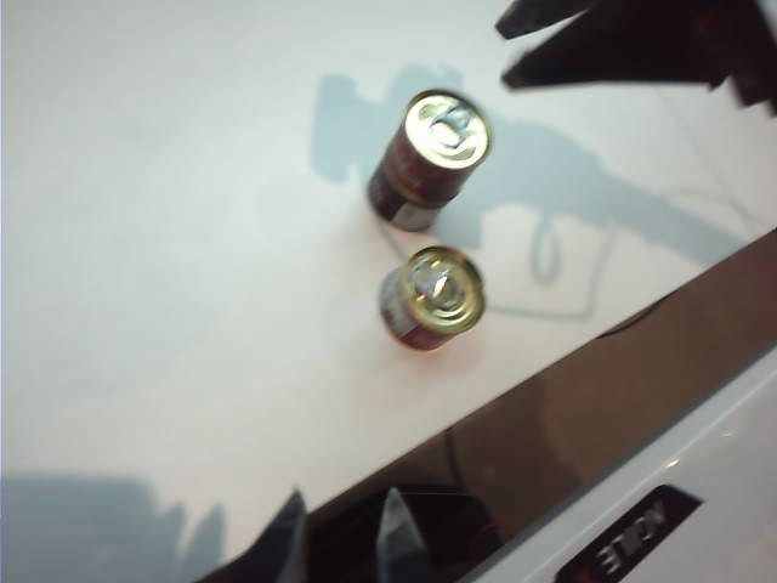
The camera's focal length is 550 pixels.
side offset the single can at 435,296	Right by 2.8 cm.
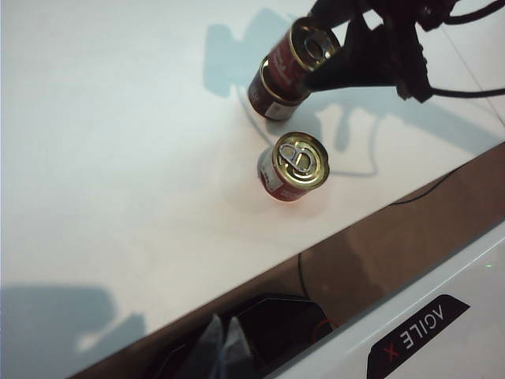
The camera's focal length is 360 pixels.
side offset the held can at 293,55	Right by 3.4 cm.
